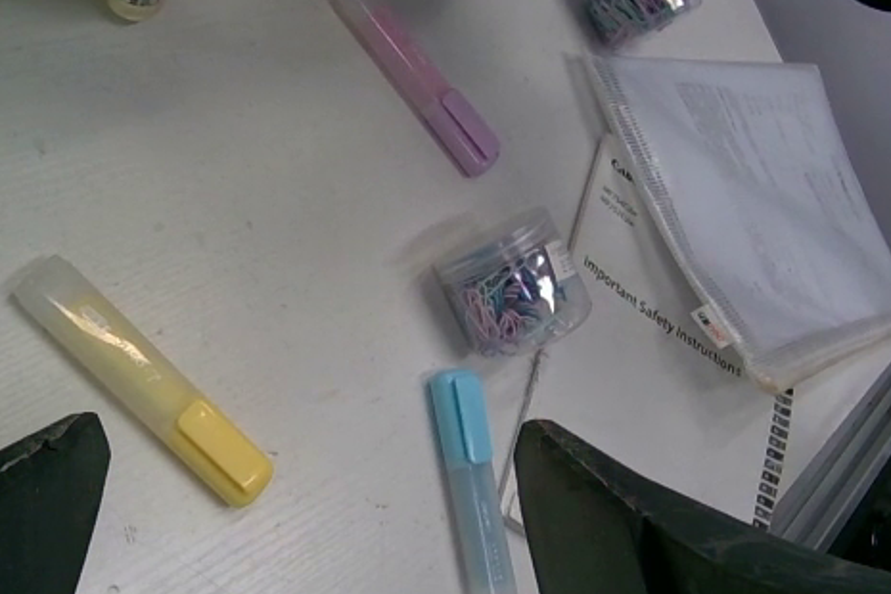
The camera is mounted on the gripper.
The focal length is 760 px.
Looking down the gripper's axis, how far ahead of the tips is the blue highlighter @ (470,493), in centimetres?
8.6 cm.
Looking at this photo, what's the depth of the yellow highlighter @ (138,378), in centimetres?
27.6 cm.
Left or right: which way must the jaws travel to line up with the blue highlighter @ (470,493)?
Right.
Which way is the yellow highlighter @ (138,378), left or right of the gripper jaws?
Left.
